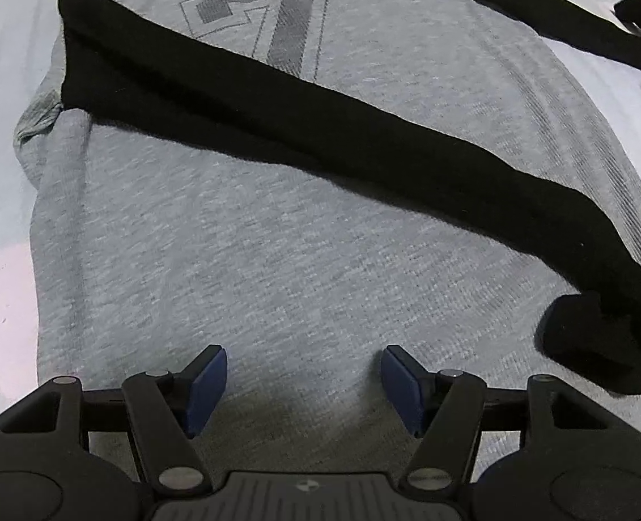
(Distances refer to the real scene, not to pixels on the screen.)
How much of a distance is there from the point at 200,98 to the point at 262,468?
0.166 m

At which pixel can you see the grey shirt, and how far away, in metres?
(248, 262), 0.169 metres

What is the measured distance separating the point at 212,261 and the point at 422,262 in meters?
0.088

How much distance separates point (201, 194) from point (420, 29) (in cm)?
17.2

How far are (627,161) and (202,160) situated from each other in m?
0.256

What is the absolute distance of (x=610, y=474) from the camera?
2.03 inches

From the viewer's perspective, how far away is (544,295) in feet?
0.589

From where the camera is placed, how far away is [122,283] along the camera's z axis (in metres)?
0.160

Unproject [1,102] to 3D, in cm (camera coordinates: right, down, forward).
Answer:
(-19.2, -9.6, 18.8)

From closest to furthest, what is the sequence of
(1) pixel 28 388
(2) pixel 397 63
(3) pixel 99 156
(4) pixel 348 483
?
(4) pixel 348 483
(1) pixel 28 388
(3) pixel 99 156
(2) pixel 397 63

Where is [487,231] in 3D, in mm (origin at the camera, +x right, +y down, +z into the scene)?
(77, -13, 184)

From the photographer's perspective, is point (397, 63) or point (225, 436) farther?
point (397, 63)

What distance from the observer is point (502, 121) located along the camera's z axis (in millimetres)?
211

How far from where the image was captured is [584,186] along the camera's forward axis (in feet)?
0.668

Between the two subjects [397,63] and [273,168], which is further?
[397,63]

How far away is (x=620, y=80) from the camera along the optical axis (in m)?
0.252

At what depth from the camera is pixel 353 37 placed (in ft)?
0.724

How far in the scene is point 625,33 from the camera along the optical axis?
10.48 inches
